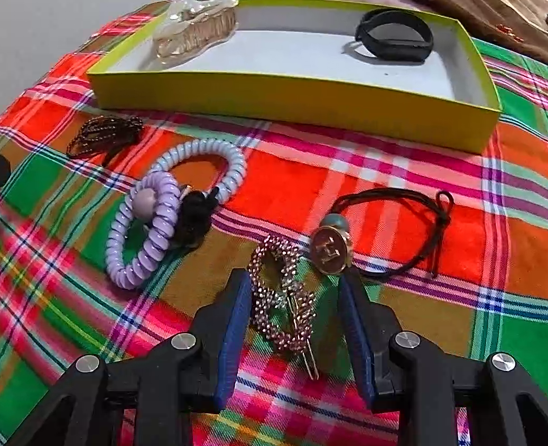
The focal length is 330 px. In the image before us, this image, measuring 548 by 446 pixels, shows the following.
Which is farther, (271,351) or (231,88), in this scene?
(231,88)

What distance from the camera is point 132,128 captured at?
0.19 m

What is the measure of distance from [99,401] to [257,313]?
7.2cm

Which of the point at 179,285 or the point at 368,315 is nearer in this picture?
the point at 368,315

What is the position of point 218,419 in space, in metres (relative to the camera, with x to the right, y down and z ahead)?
(-0.021, 0.072, 0.102)

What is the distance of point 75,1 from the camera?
2.048 feet

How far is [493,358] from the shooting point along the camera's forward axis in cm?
6.5

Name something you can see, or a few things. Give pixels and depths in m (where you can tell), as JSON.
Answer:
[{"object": "gold charm", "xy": [331, 251], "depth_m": 0.127}, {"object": "brown bead bracelet", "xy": [104, 133]}, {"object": "black band", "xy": [395, 38]}, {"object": "yellow-green tray", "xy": [295, 96], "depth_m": 0.169}, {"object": "rhinestone hair clip", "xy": [284, 303], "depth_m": 0.125}]

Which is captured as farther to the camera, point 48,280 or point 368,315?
point 48,280

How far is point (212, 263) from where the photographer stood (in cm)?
13.9

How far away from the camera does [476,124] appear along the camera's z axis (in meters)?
0.14

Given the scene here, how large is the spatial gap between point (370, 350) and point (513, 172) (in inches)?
5.86

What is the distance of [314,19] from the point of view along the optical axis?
257 millimetres

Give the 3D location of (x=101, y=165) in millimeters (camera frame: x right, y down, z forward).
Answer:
(-109, -34, 182)

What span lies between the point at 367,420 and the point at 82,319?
12.5 cm

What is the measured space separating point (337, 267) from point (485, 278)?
0.224ft

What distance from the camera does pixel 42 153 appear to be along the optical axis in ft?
0.65

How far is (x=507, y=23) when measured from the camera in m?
0.37
